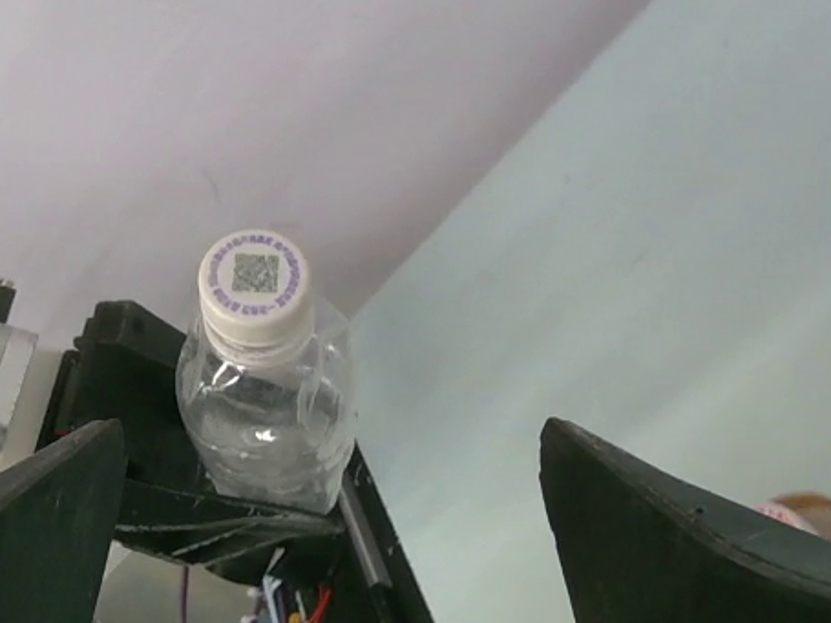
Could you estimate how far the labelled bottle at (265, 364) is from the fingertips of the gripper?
about 6.0 centimetres
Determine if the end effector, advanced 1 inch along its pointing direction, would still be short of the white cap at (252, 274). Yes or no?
yes
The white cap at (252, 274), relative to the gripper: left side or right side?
left
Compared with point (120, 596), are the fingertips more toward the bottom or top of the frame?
top
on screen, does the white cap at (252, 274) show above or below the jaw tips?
above
